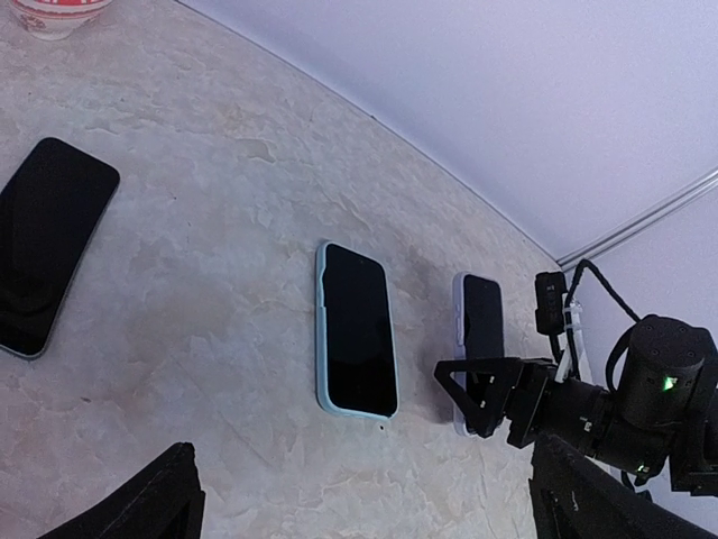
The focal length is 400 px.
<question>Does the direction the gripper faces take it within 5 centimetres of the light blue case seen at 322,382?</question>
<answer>no</answer>
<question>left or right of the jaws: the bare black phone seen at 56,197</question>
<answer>Going by the photo, left.</answer>
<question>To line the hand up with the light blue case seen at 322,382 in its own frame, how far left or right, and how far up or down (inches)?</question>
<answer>It's 1.1 inches left and 4.3 inches down.</answer>
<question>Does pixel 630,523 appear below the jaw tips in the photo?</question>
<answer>Yes.</answer>
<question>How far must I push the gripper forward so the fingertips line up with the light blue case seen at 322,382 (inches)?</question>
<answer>I'd say 6.0 inches.</answer>
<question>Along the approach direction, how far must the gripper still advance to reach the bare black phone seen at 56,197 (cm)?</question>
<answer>About 13.7 centimetres, forward only.</answer>
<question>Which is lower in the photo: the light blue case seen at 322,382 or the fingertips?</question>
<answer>In the photo, the fingertips appear lower than the light blue case seen at 322,382.</answer>
